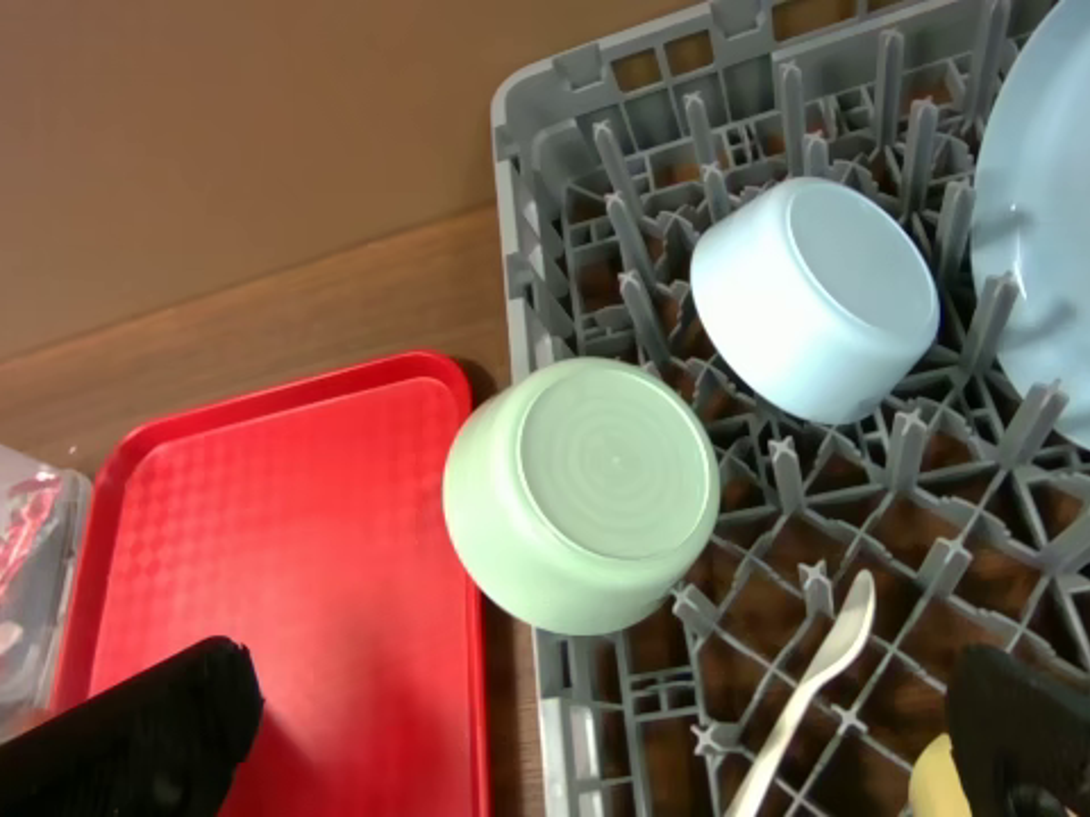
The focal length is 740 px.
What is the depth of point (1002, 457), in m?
0.347
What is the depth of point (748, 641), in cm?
36.2
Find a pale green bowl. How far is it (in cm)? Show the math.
Location: (582, 479)
Endpoints: (484, 591), (677, 398)
Size in pixels = sqrt((677 - 484)^2 + (591 - 398)^2) = 273 px
Real size ≈ 11.1 cm
Distance = focal length * real size / size in pixels = 740 * 11.1 / 273 = 30.1 cm
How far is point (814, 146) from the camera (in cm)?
35.9
